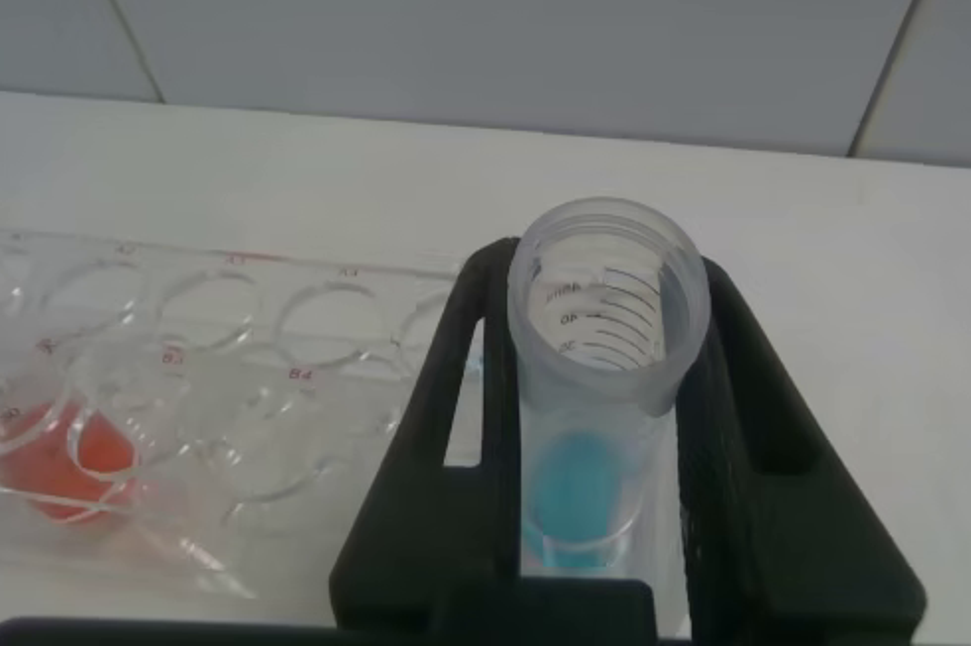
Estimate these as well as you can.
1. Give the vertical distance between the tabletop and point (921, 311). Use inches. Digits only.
0.0
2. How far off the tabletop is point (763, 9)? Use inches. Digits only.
2.9
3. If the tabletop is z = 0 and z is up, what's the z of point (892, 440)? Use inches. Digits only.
0.0
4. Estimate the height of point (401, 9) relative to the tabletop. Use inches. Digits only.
2.5
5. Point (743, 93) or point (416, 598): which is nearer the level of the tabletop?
point (743, 93)
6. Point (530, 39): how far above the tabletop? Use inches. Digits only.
2.1
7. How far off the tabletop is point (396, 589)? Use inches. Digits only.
5.4
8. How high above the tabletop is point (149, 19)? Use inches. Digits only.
2.0
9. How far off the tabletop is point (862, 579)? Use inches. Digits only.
5.4
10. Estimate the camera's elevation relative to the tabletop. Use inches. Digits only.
8.2
